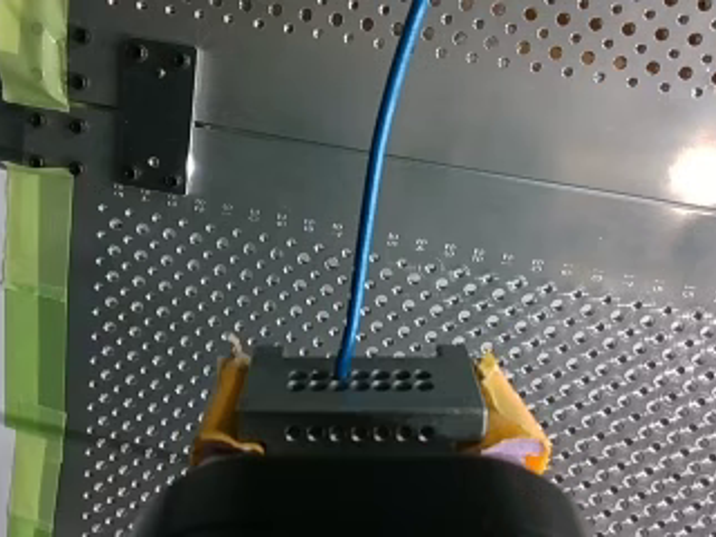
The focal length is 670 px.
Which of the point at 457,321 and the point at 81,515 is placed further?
the point at 81,515

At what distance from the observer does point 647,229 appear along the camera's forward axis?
0.45 metres

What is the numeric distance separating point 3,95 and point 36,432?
26.3 cm

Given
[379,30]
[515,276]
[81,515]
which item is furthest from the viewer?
[81,515]

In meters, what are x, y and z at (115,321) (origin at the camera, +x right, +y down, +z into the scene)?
(-0.184, 0.040, 0.508)

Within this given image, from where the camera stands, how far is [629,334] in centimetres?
46.7

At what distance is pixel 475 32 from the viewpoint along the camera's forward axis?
43.1 centimetres

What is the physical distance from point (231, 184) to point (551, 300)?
237 mm

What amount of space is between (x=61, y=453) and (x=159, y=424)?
0.299ft

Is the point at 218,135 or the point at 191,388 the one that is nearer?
the point at 218,135

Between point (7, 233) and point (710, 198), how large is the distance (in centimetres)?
49.1

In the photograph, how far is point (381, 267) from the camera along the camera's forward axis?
475 mm

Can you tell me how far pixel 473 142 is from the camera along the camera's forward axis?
0.45m

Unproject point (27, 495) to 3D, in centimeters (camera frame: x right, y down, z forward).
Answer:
(-27.5, 18.9, 55.6)

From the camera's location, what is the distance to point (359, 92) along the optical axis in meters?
0.45

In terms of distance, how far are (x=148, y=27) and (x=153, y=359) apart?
0.779 ft

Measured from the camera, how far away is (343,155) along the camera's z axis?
0.46 m

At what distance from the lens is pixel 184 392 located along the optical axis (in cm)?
51.7

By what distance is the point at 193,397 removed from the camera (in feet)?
1.69

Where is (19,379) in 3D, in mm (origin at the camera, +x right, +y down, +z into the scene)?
(-268, 88, 530)

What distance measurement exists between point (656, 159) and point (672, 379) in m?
0.15

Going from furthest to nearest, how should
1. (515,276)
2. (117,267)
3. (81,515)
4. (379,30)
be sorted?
1. (81,515)
2. (117,267)
3. (515,276)
4. (379,30)
